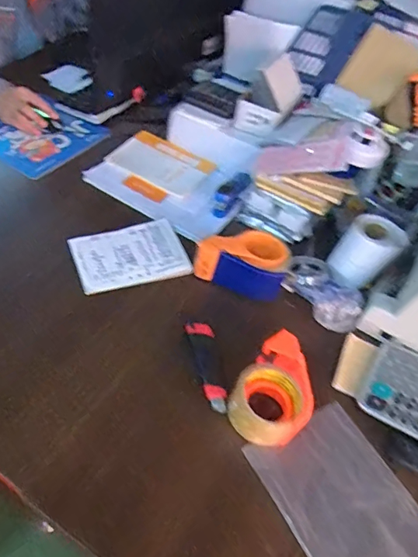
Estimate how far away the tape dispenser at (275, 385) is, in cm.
64.8
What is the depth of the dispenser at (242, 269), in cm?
78.6
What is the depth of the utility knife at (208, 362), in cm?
69.3
